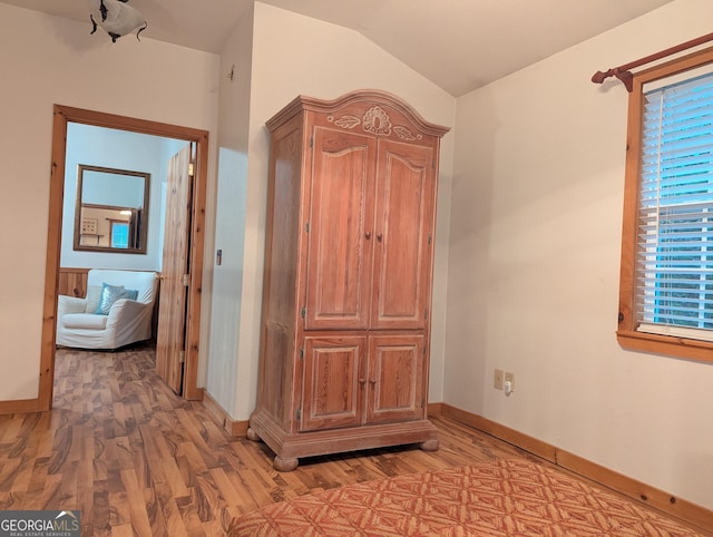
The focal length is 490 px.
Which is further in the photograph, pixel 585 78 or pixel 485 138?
pixel 485 138

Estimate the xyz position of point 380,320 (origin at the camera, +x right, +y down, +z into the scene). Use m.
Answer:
(0.13, 0.29, 2.75)

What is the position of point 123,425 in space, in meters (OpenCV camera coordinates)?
(-1.45, 0.97, 3.06)

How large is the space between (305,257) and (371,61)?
163 centimetres

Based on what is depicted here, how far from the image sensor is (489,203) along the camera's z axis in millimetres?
3311

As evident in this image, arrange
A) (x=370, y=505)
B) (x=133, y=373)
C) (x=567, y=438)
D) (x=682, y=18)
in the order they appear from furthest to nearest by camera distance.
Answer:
(x=133, y=373), (x=567, y=438), (x=682, y=18), (x=370, y=505)

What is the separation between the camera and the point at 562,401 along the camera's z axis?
2.74m

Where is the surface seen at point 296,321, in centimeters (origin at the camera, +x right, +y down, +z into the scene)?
(-31, 27, 253)

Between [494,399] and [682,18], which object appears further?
[494,399]

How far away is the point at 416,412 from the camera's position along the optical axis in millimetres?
2863

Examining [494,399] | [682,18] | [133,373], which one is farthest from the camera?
[133,373]

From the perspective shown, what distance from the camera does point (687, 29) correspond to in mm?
2232

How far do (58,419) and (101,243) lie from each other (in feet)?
12.8

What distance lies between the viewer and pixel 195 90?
369cm

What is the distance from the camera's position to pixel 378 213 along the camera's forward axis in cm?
274

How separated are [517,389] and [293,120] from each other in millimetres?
2060

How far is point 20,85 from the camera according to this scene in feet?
10.4

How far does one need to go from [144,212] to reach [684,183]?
246 inches

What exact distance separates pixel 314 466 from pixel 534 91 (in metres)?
2.53

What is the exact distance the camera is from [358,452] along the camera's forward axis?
279 centimetres

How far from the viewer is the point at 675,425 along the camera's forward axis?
2201 mm

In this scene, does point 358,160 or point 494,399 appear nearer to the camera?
point 358,160

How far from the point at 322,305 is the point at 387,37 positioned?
1.88 meters
